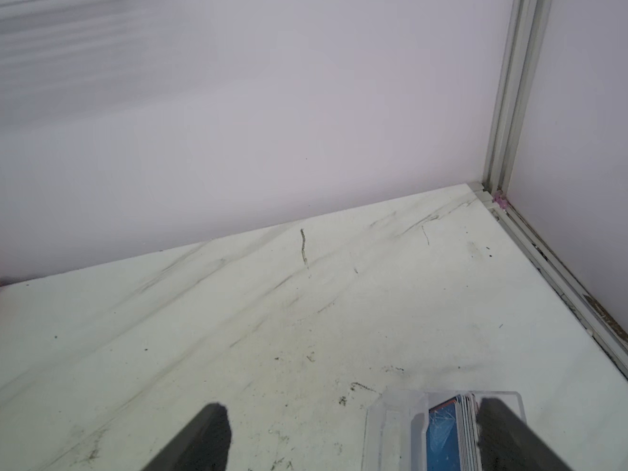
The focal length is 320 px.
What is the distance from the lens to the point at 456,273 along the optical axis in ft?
1.238

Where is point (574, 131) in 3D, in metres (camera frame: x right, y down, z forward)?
(0.310, -0.115, 0.347)

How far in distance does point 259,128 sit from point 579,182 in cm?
41.2

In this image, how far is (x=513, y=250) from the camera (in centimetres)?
38.5

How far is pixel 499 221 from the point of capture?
453mm

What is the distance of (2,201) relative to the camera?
48.4 centimetres

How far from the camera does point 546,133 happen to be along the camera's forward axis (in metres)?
0.391

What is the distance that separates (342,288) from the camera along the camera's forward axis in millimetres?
394

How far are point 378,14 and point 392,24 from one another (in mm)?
22

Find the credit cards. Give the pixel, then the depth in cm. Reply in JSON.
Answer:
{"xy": [444, 461], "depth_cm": 21.5}

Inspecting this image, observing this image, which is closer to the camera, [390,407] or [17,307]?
[390,407]

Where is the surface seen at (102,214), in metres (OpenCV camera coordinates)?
(-0.306, -0.028, 0.506)

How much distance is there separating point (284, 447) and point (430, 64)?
45.4cm

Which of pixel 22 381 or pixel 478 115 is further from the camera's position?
pixel 478 115

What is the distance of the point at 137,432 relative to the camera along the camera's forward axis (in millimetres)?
322

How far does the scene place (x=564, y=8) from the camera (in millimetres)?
333

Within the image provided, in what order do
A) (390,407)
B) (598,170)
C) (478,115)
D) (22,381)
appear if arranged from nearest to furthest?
(390,407), (598,170), (22,381), (478,115)

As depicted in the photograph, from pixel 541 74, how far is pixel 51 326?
0.694m
